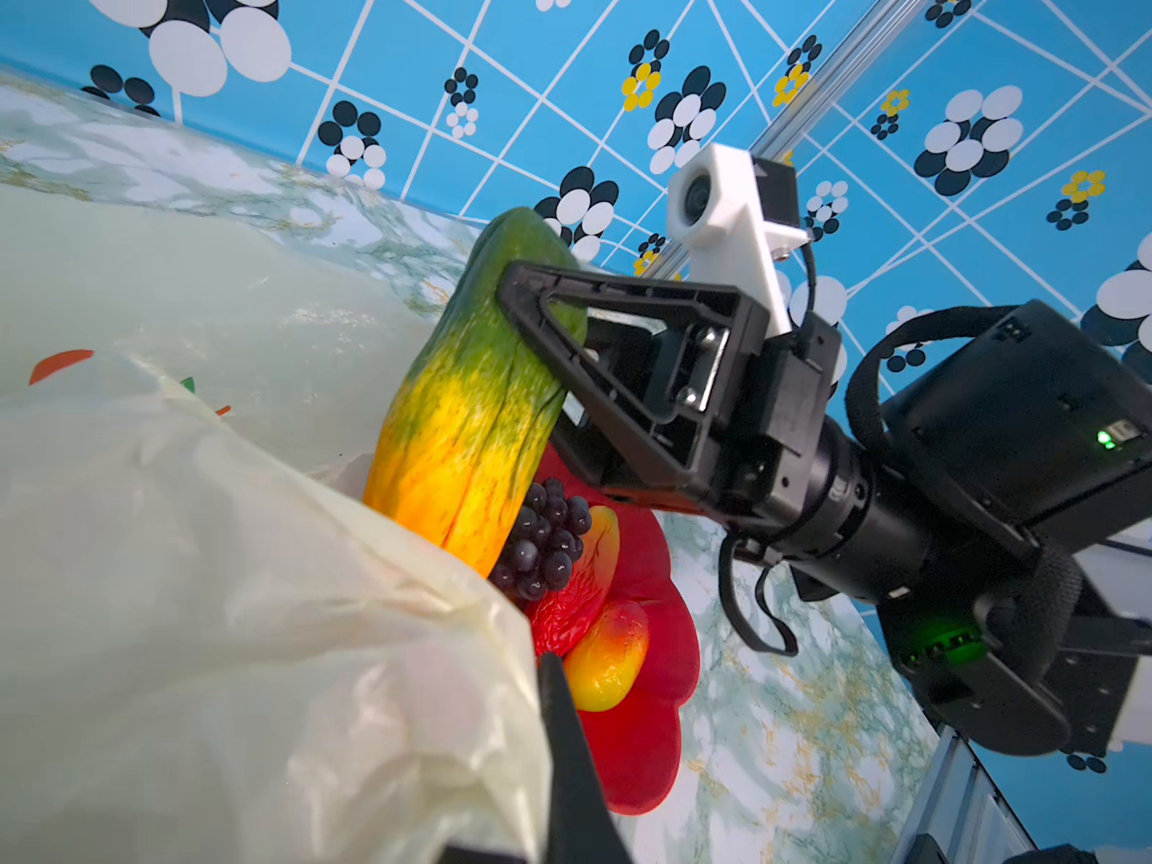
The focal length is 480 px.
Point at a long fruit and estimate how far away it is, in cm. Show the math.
Location: (468, 403)
Endpoints: (418, 356), (559, 414)
Size in the image = sqrt((559 - 418)^2 + (414 - 356)^2) = 152 px
Physical size ≈ 5.0 cm
Depth = focal length * physical size / size in the image = 480 * 5.0 / 152 = 15.8 cm
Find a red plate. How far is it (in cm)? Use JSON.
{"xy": [641, 733], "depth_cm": 29.4}
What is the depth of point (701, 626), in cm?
43.9
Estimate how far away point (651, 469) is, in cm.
15.2
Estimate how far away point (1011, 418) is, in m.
0.156
